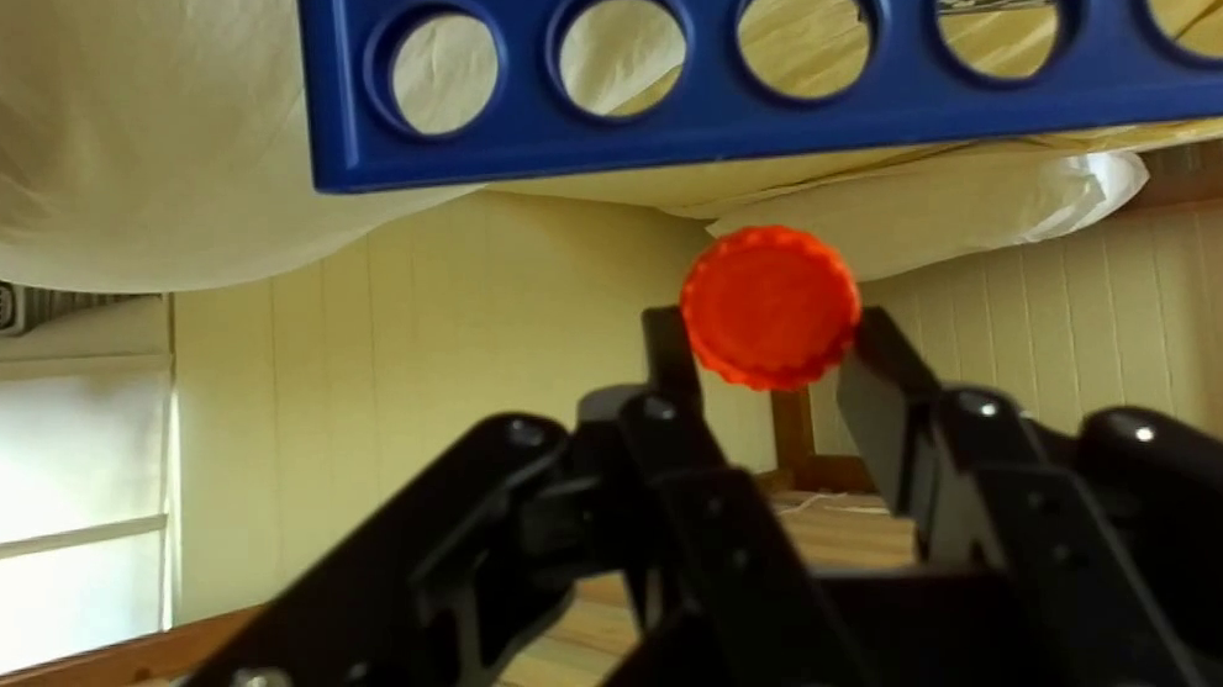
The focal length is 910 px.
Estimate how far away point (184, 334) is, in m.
1.29
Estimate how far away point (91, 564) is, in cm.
117.8
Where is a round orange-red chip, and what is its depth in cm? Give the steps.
Pixel: (770, 300)
Edge pixels: (680, 308), (859, 308)
Apparent size = 859 - 680 = 179 px
Real size ≈ 3.1 cm
Depth = focal length × real size / apparent size = 910 × 3.1 / 179 = 15.8 cm
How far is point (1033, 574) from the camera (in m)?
0.09
